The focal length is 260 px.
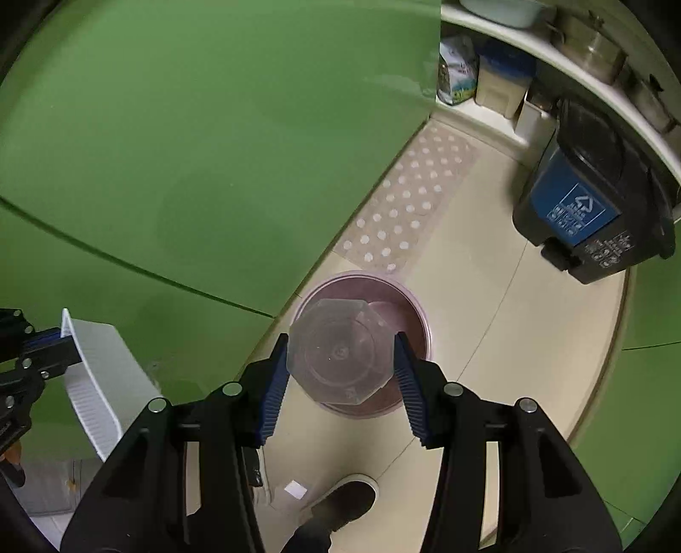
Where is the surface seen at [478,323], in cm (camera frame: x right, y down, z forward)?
(34.8, 12.0, 59.1)

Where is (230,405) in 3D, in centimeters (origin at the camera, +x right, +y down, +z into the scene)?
(-3.3, 3.8, 6.6)

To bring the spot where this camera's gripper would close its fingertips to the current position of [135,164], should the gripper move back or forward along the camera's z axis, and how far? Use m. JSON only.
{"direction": "forward", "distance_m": 0.035}

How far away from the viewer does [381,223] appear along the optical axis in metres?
0.705

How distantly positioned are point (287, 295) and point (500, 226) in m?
0.617

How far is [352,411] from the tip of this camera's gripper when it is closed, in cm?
25.6

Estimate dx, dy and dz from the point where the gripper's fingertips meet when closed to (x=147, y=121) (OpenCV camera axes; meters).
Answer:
(-0.167, -0.170, 0.020)

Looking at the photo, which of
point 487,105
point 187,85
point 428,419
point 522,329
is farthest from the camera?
point 487,105

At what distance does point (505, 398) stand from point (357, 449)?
0.403m

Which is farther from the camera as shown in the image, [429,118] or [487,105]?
[429,118]

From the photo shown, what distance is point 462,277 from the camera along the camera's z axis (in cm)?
62.9

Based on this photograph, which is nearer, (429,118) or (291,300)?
(291,300)

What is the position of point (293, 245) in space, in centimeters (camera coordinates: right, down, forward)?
(-9.3, -6.0, 51.2)

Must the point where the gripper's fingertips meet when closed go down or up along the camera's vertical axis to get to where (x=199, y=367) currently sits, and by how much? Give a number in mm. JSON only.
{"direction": "down", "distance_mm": 141}

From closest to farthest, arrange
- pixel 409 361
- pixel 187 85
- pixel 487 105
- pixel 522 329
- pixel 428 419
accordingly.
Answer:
pixel 428 419, pixel 409 361, pixel 187 85, pixel 522 329, pixel 487 105

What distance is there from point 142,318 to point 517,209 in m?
0.869

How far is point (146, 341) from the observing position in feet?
0.920

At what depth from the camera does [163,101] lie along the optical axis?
150 mm

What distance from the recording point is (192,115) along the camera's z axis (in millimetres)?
185

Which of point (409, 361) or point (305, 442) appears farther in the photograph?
point (305, 442)

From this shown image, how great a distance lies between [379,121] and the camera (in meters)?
0.499

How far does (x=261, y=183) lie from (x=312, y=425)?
1.878 ft

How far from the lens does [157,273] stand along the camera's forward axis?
0.255 m

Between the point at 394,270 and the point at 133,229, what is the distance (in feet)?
1.910

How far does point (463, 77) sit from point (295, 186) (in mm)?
669

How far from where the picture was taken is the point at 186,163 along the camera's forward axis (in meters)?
0.215

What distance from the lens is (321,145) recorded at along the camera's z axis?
39.1 cm
